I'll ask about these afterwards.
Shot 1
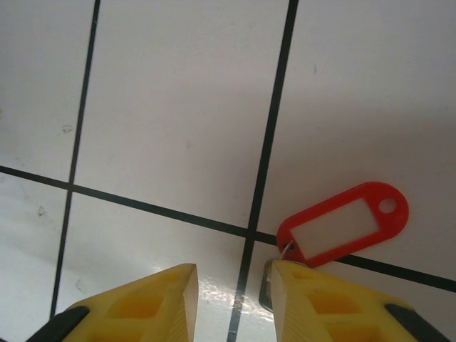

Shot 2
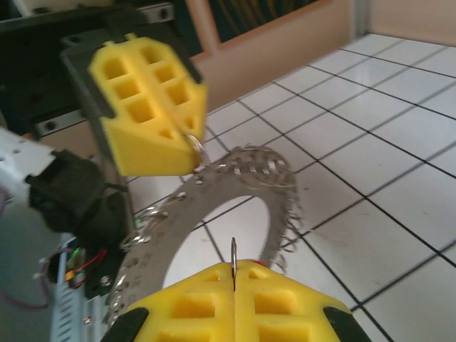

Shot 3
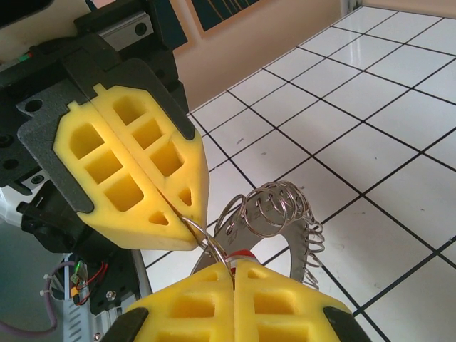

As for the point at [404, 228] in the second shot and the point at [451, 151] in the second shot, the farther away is the point at [451, 151] in the second shot.
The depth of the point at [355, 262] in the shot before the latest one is 306 mm.
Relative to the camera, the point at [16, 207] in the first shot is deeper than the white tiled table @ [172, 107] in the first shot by 31 mm.
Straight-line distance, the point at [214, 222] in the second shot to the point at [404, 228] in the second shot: 241 mm.
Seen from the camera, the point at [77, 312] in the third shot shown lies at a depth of 395 mm.
